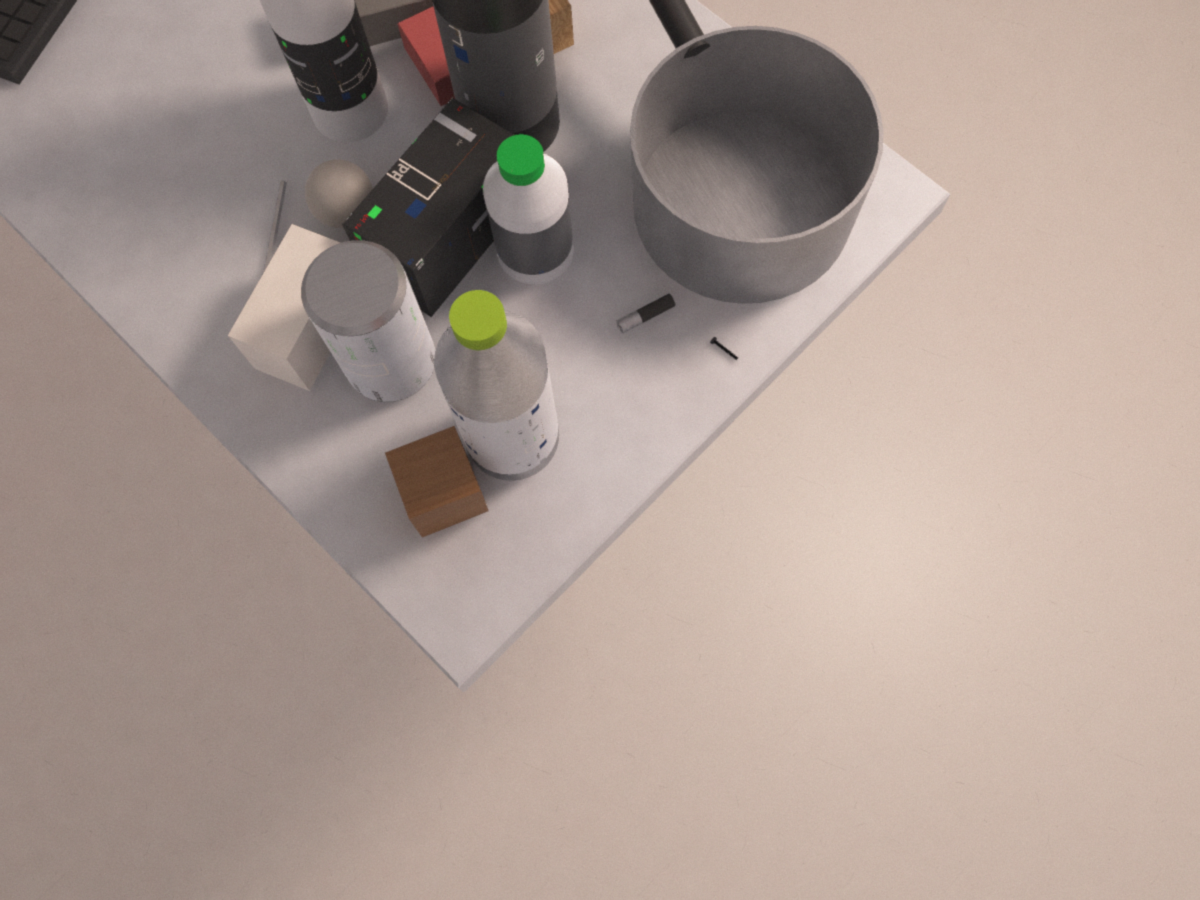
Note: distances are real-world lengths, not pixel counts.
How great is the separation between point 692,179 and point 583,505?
0.267 m

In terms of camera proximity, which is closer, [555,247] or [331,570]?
[555,247]

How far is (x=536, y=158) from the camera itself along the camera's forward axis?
720 millimetres

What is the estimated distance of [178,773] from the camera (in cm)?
148.5

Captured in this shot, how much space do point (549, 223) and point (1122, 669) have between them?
1.130m

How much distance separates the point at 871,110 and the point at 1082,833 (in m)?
1.071

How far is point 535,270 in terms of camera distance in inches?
31.92

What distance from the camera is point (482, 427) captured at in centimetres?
68.2

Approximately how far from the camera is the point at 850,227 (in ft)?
2.578

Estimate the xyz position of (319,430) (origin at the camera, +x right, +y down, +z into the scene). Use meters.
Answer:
(-0.199, -0.014, 0.799)

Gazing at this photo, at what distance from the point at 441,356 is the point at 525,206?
0.474 ft

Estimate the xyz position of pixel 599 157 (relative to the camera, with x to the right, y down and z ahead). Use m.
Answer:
(0.000, -0.224, 0.864)

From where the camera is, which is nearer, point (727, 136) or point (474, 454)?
point (474, 454)

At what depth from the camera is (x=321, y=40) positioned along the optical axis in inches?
30.05

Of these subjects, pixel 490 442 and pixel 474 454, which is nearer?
pixel 490 442

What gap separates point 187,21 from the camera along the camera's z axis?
2.998ft

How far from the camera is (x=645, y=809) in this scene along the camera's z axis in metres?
1.457
